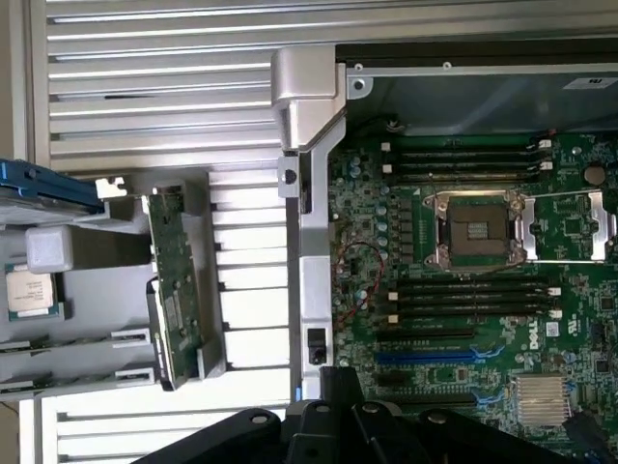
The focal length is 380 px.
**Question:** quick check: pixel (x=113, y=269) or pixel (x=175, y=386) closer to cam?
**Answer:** pixel (x=175, y=386)

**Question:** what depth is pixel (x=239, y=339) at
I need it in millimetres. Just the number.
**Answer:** 377

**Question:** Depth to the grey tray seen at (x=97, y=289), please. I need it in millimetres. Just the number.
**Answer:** 369

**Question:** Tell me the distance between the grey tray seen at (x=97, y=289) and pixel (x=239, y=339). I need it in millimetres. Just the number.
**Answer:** 148

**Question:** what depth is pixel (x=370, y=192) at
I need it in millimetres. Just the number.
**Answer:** 362

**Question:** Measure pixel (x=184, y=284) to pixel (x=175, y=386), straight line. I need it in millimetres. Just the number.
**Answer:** 83

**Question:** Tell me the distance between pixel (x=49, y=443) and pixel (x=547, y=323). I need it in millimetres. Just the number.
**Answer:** 497

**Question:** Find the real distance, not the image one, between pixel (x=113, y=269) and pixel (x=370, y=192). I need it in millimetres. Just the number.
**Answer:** 261

